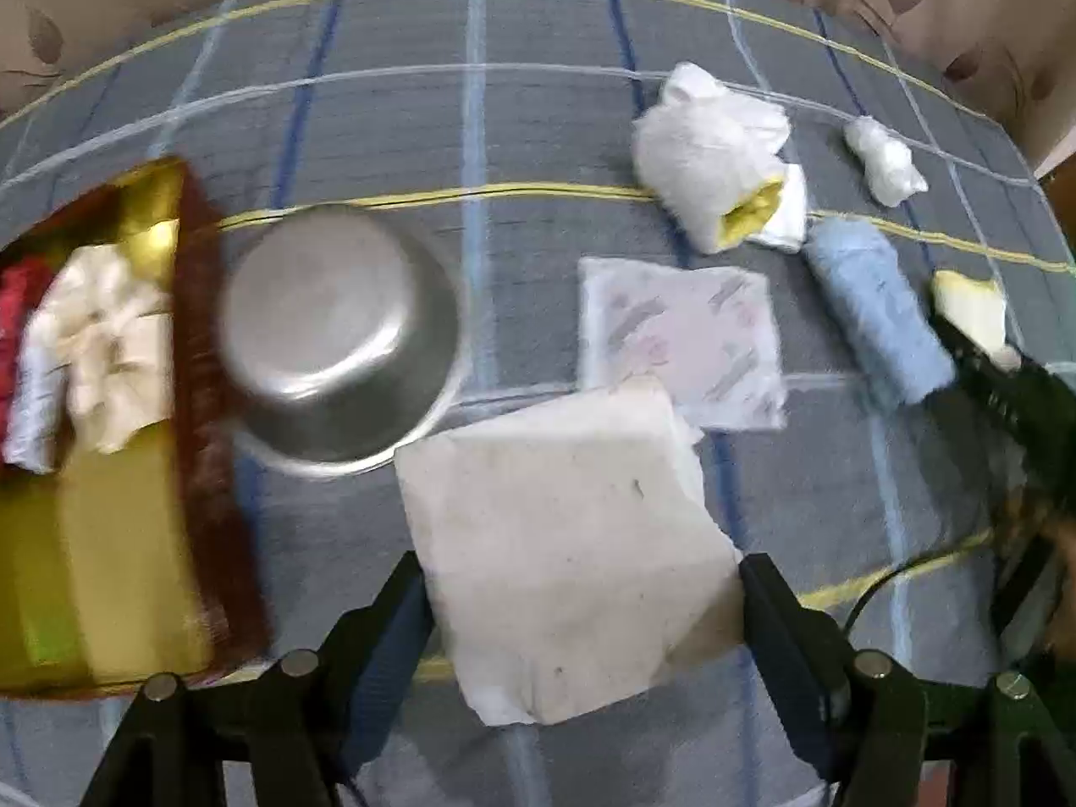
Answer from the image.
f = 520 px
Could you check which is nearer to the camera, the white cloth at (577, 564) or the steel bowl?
the white cloth
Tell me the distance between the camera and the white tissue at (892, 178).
about 28.2cm
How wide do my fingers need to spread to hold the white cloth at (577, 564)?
about 6.3cm
